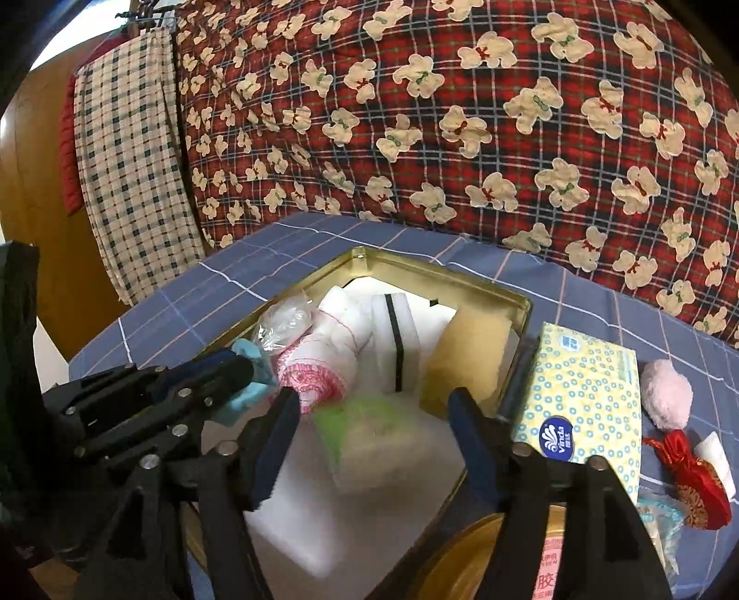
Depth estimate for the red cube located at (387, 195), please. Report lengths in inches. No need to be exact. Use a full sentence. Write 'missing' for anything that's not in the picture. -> missing
